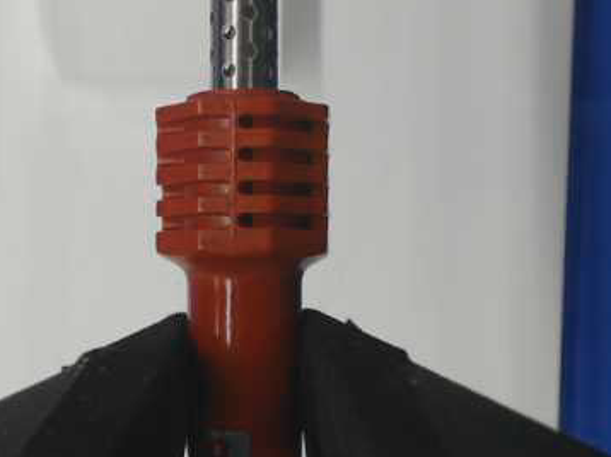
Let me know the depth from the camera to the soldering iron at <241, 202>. approximately 14.8cm
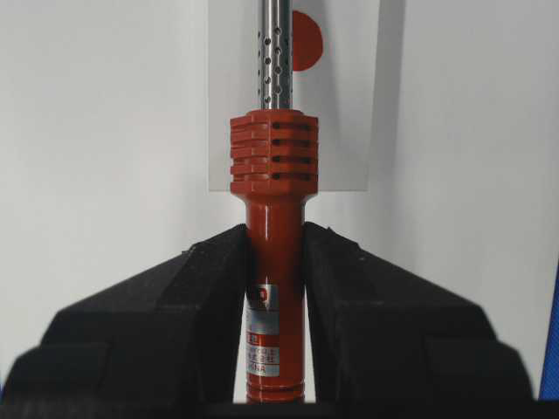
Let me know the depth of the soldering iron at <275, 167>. approximately 14.7cm
